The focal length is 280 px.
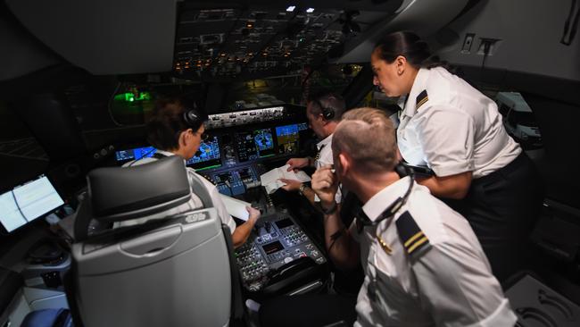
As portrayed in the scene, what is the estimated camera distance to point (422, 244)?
82cm

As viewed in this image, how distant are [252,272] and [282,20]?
5.25 ft

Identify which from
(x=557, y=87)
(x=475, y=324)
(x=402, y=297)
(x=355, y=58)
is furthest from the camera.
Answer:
(x=355, y=58)

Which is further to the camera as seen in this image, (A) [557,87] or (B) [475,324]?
(A) [557,87]

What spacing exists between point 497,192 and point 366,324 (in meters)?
1.14

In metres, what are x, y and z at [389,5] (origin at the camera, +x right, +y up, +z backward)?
(0.61, 0.97, -1.75)

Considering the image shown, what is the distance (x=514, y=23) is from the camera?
186 cm

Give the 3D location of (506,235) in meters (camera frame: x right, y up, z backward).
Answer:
(1.29, -0.43, -1.69)

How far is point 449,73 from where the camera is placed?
1.61 m

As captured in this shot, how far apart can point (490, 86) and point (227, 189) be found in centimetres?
244

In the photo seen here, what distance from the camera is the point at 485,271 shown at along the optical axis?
78cm

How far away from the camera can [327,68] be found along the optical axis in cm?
314

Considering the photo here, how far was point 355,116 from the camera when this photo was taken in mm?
1000

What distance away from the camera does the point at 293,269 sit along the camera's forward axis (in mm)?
1806

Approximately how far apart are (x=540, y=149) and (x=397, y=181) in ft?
7.28

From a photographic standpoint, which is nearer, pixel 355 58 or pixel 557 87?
pixel 557 87

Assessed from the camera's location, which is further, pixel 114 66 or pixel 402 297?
pixel 114 66

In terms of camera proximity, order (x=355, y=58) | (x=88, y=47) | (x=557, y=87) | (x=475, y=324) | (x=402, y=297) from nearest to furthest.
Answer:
1. (x=475, y=324)
2. (x=402, y=297)
3. (x=88, y=47)
4. (x=557, y=87)
5. (x=355, y=58)

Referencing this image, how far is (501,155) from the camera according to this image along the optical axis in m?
1.62

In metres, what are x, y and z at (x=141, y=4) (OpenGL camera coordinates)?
(-0.63, 0.68, -1.21)

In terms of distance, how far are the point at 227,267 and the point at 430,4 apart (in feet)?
6.52

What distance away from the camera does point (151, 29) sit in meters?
1.37

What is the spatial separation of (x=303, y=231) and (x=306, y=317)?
801 mm
